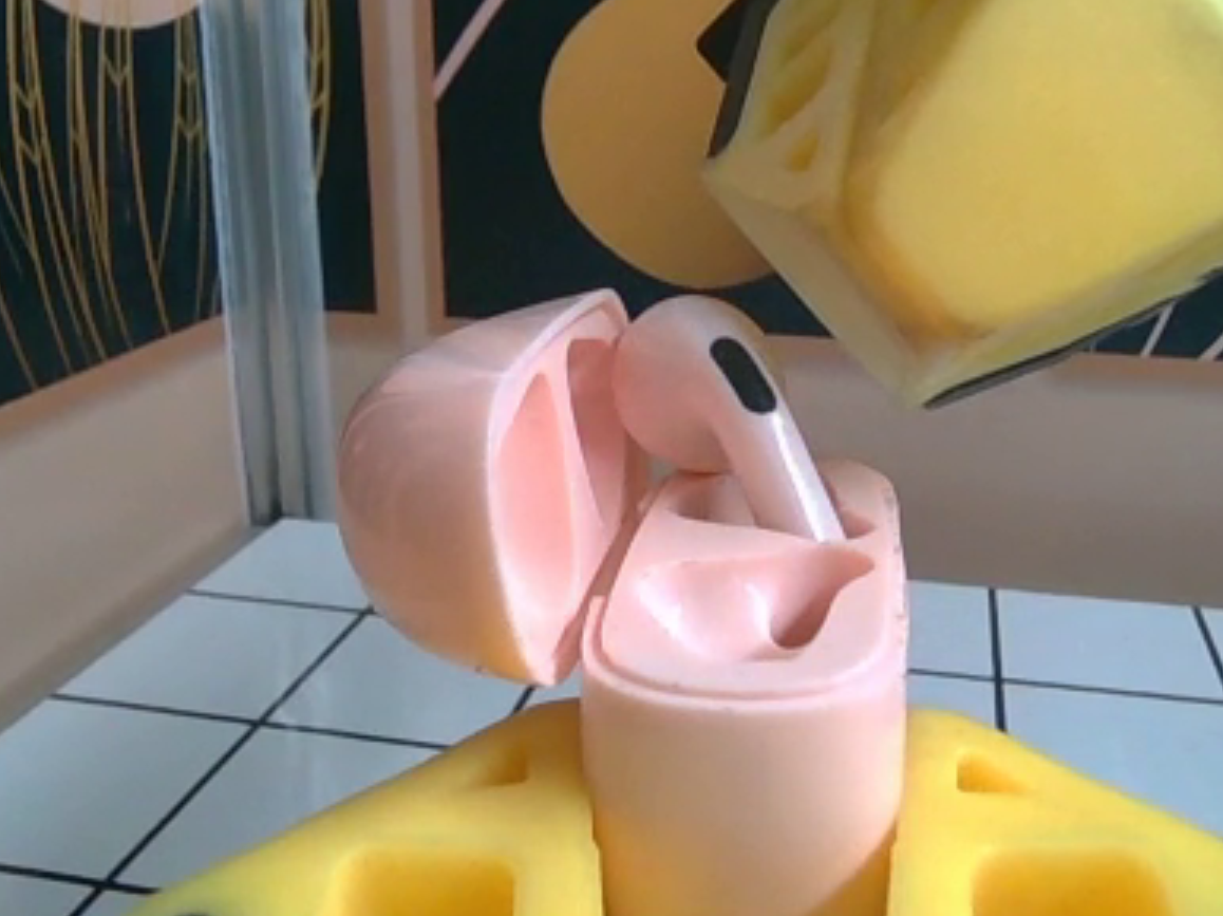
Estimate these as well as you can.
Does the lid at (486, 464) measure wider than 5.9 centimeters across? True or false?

false

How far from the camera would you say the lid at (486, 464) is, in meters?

Somewhere near 0.083 meters.

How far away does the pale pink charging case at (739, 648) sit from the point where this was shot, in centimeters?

The pale pink charging case at (739, 648) sits about 8.5 centimeters away.

